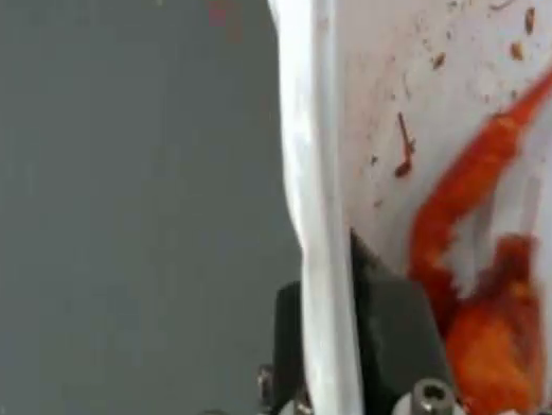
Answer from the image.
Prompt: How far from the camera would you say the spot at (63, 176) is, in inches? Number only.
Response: 7

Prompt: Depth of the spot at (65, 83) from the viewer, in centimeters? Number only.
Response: 18

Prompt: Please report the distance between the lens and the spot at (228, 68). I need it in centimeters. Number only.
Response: 18

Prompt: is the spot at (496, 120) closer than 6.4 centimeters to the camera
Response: Nope.

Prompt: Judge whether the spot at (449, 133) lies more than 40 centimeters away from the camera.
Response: Nope.

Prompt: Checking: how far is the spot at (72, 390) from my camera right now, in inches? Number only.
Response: 6

